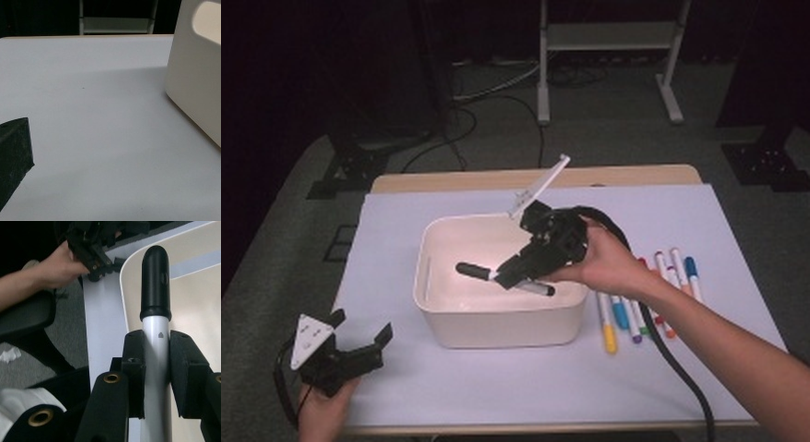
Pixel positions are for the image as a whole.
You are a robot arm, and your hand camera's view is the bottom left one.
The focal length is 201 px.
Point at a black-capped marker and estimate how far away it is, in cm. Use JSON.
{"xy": [154, 294], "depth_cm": 10.2}
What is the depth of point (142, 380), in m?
0.074
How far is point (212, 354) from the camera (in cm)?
28.2
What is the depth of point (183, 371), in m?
0.075
